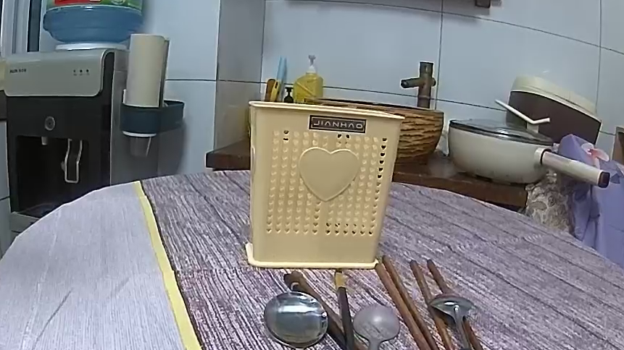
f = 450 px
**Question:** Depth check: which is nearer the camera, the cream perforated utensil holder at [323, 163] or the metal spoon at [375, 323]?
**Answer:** metal spoon

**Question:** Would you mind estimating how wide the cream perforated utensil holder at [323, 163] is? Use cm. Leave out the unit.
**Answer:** 13.2

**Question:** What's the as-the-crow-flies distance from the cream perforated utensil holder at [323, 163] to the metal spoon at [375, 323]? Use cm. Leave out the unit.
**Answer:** 15.5

